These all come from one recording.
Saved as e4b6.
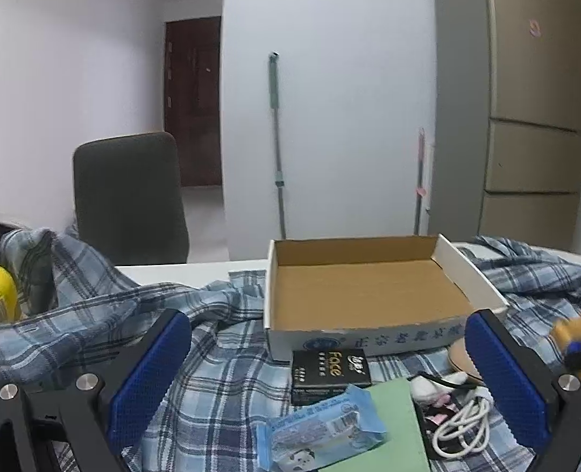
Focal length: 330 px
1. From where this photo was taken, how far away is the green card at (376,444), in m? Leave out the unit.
0.179
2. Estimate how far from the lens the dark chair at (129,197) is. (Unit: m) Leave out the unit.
0.951
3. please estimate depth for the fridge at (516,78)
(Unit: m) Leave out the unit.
0.811
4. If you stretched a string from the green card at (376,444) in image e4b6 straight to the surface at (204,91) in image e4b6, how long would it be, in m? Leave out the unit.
4.064
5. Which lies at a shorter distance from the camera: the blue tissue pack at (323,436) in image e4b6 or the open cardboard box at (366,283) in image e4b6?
blue tissue pack
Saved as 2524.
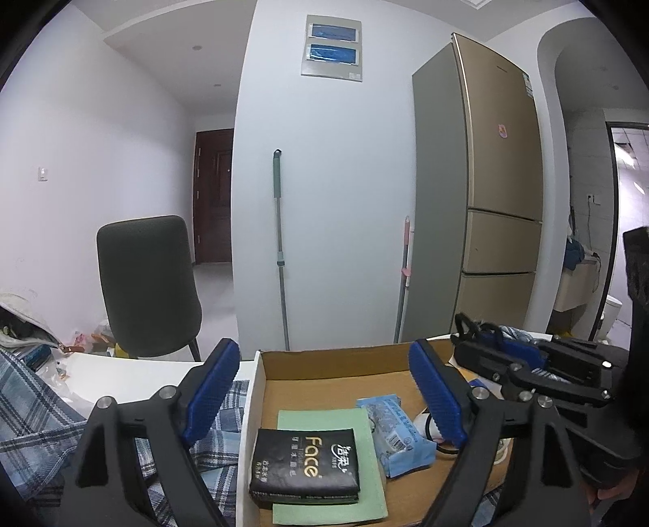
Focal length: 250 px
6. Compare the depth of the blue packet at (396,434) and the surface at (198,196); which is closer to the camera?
blue packet at (396,434)
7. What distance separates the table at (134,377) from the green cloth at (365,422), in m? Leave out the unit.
0.274
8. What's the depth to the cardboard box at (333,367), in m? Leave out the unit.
0.254
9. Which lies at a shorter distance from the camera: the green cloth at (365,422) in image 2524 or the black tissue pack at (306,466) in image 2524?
black tissue pack
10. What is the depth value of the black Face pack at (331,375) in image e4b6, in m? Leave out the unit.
0.249
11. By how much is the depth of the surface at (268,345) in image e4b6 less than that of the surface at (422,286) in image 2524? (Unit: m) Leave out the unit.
0.926
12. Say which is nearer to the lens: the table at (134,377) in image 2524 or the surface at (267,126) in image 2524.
table at (134,377) in image 2524
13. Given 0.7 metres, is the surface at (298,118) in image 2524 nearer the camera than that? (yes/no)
no
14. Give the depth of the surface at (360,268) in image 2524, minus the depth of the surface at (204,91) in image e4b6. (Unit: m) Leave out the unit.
-2.299
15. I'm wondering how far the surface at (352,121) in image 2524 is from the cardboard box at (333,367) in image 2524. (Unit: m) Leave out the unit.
1.238
